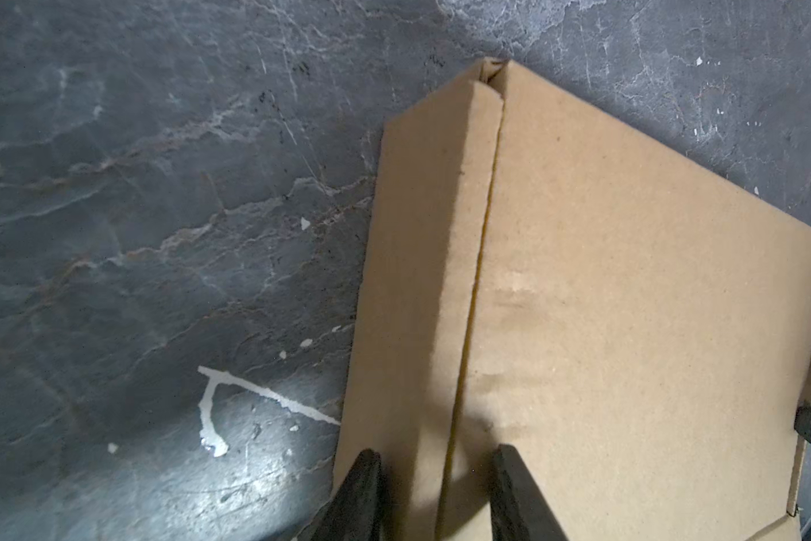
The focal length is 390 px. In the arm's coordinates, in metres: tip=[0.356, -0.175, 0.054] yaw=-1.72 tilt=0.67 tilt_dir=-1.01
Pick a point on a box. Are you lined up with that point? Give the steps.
Box: at (592, 302)
Going straight down, the gripper lands at: (433, 477)
Error right in the picture ≈ 0.050 m
Error up in the picture ≈ 0.037 m
Picture right, in the arm's axes = (cos(yaw), sin(yaw)) = (cos(-1.72), sin(-1.72)) = (-0.149, -0.989)
Picture up, in the arm's axes = (-sin(yaw), cos(yaw)) = (0.989, -0.149)
Move = error right × picture right + error up × picture up = 0.050 × (-0.149, -0.989) + 0.037 × (0.989, -0.149) = (0.029, -0.055) m
Target = tip + move = (0.356, -0.175) + (0.029, -0.055) = (0.385, -0.230) m
Length of the move = √(0.029² + (-0.055)²) = 0.062 m
Lined up (within 0.02 m)? 0.062 ≥ 0.02, so no
